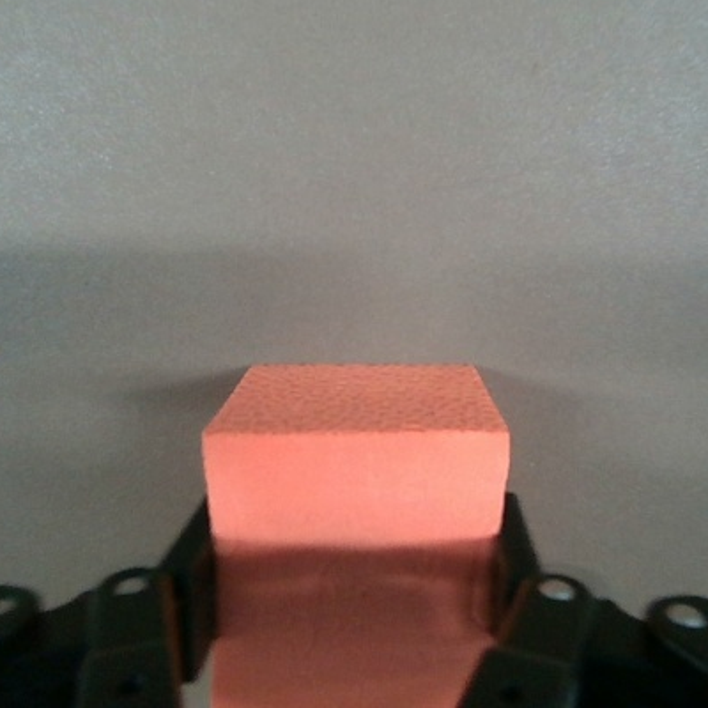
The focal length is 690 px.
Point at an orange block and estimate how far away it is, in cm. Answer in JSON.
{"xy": [358, 477], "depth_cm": 13.2}
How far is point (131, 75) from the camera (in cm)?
17.4
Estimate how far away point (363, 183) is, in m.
0.178
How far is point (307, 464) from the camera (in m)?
0.131
